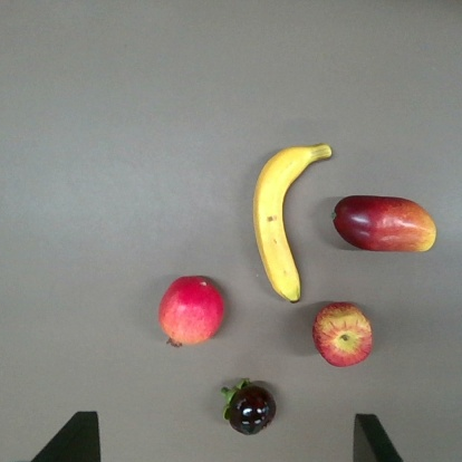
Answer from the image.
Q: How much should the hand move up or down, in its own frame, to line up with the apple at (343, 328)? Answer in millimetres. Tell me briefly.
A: Go 30 mm down.
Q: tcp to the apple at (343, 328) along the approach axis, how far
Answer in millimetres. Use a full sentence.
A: The fingertips would draw level with the apple at (343, 328) after a forward move of 325 mm.
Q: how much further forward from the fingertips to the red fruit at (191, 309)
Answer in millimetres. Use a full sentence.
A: In the gripper's forward direction, the gap from the tips to the red fruit at (191, 309) measures 325 mm.
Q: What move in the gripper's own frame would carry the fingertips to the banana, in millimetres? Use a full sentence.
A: The TCP reaches the banana after a tool-frame translation of 47 mm right, 154 mm up and 350 mm forward.
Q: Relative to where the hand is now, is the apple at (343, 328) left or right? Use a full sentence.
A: To center on the apple at (343, 328), the arm must translate right.
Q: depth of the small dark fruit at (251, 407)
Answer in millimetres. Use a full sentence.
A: The depth of the small dark fruit at (251, 407) is 523 mm.
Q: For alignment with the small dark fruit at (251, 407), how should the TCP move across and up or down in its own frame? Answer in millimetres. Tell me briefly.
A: Go 7 mm right and 132 mm down.
